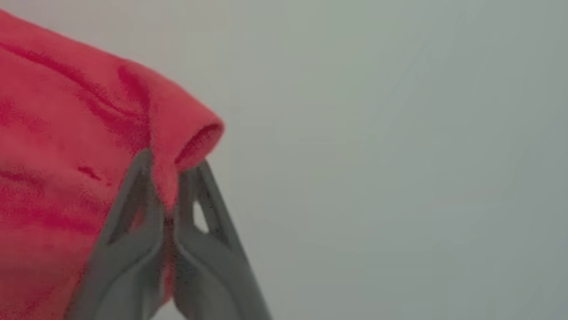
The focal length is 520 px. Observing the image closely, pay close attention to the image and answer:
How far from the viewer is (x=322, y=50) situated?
17.4 centimetres

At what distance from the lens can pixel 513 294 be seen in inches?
9.81

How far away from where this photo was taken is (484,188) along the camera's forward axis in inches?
8.31

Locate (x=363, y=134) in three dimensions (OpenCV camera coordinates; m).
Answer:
(0.027, -0.009, 0.195)

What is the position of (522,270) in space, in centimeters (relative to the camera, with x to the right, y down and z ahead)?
(9.0, 4.1, 23.9)

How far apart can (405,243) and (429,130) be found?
55mm

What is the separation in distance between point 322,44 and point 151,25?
56 millimetres

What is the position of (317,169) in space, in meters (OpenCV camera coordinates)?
(0.012, 0.003, 0.205)

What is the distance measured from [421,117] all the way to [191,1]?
87 millimetres

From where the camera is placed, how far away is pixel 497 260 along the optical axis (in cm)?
23.5

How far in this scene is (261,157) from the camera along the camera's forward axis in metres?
0.200

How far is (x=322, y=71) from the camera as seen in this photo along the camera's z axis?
0.179 metres

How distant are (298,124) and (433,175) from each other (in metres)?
0.052

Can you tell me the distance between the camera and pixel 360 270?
245 millimetres

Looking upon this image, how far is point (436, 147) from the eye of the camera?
19.9 centimetres

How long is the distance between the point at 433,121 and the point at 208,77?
0.252 ft

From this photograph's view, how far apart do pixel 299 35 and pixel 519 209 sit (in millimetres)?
107

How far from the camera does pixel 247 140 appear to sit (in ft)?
0.642
